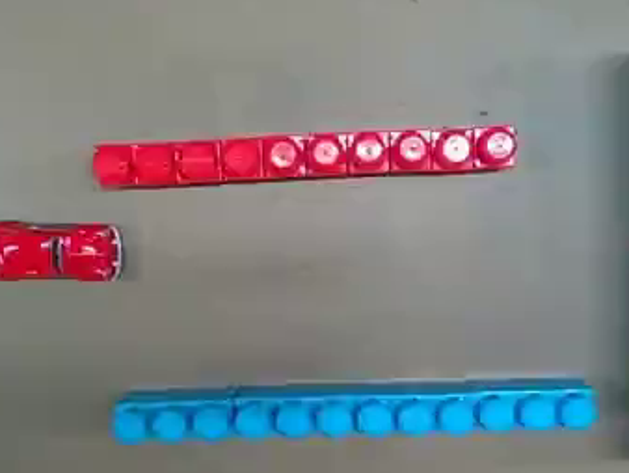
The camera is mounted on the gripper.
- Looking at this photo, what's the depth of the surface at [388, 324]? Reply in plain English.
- Measured from the camera, the surface at [388, 324] is 23.1 in away.
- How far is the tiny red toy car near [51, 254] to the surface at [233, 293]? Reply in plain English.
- The tiny red toy car near [51, 254] and the surface at [233, 293] are 5.6 in apart.
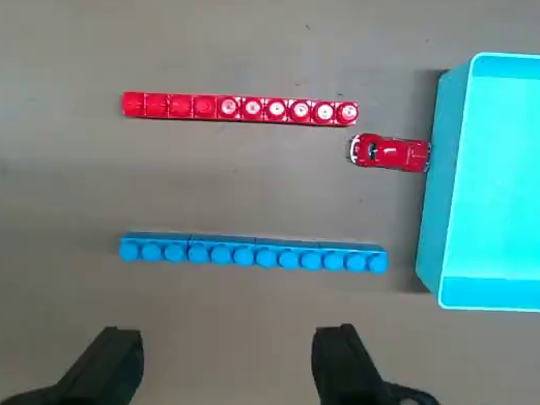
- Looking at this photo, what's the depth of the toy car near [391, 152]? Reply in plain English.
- Measured from the camera, the toy car near [391, 152] is 22.3 in away.
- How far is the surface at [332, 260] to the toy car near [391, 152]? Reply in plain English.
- The surface at [332, 260] and the toy car near [391, 152] are 6.7 in apart.
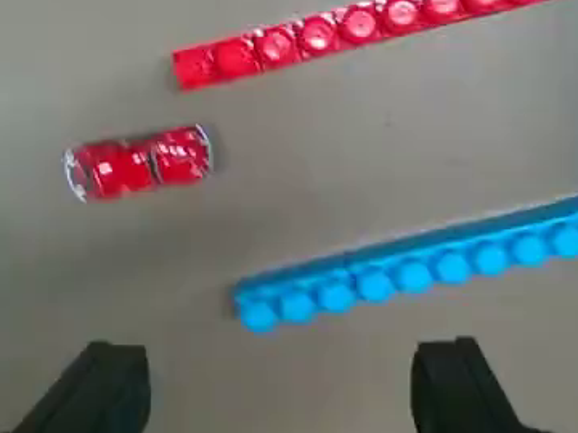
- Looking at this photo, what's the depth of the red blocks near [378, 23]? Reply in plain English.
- Measured from the camera, the red blocks near [378, 23] is 17.2 in away.
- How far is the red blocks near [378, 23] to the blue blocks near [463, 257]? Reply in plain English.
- The red blocks near [378, 23] and the blue blocks near [463, 257] are 7.6 in apart.
